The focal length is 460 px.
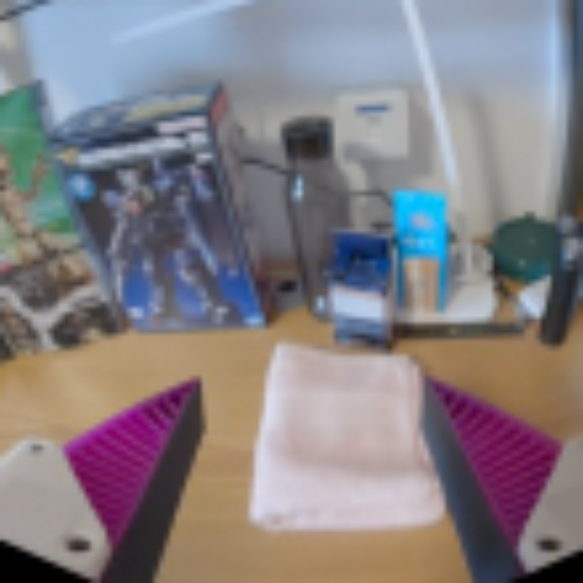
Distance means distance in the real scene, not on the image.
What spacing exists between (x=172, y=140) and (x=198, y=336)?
285 mm

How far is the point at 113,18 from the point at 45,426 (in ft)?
1.81

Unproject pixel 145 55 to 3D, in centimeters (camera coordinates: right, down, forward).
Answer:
(-20.1, -31.0, 54.5)

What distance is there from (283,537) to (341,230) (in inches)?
12.87

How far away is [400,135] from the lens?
555mm

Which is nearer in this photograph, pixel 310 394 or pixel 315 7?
pixel 310 394

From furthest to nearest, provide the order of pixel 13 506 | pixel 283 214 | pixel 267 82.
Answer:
pixel 283 214, pixel 267 82, pixel 13 506

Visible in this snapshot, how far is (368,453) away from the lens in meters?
0.41

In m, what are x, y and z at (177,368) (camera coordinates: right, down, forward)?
(-0.146, 0.103, 0.584)

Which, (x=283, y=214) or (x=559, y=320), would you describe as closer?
(x=559, y=320)

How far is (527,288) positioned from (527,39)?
337 mm

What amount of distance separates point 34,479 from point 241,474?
395 mm

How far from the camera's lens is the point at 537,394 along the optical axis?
0.45 metres

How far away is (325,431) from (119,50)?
1.775 feet

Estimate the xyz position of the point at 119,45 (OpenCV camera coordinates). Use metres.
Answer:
(-0.240, -0.325, 0.535)

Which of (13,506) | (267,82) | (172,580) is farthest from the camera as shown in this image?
(267,82)

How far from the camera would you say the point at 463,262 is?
1.856ft

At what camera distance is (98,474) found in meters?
0.10

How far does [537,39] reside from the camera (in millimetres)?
497

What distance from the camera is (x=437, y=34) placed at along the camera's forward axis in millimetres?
510

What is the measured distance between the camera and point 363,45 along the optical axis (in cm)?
52.7

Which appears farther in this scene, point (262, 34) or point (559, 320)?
point (262, 34)

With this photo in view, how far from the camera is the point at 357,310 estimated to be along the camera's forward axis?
0.52 meters
